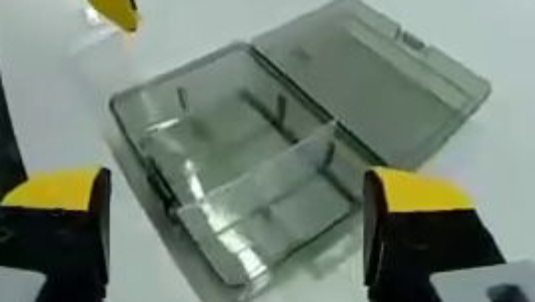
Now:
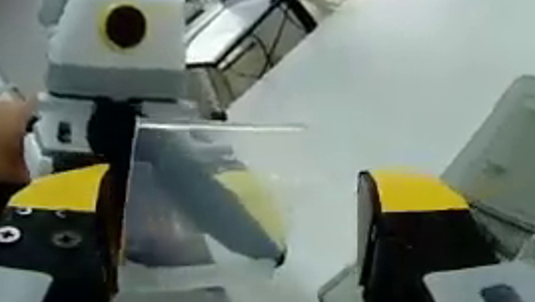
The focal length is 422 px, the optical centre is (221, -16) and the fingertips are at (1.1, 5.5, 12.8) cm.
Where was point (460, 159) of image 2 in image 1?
[274, 32]
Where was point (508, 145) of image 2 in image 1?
[318, 41]
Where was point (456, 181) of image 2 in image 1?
[267, 48]
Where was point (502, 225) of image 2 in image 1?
[297, 100]
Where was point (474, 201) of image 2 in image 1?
[283, 72]
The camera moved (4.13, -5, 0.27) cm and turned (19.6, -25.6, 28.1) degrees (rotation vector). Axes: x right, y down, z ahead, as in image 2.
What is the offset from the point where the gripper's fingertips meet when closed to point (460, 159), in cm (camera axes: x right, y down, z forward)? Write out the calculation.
In image 1: (274, 32)
Lens distortion: too large to triangulate
Depth ≈ 26.1 cm
Right of the camera ≈ 17.9 cm
Down from the camera ≈ 13.1 cm
Offset = (right, down, depth) - fingertips = (17.9, 13.1, 26.1) - (1.1, 5.5, 12.8) = (16.8, 7.6, 13.3) cm
Between the fingers? no
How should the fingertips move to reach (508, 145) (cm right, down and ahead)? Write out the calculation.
In image 1: (318, 41)
Lens distortion: too large to triangulate
Depth ≈ 24.8 cm
Right of the camera ≈ 21.6 cm
Down from the camera ≈ 12.1 cm
Offset = (right, down, depth) - fingertips = (21.6, 12.1, 24.8) - (1.1, 5.5, 12.8) = (20.5, 6.6, 12.0) cm
Between the fingers? no
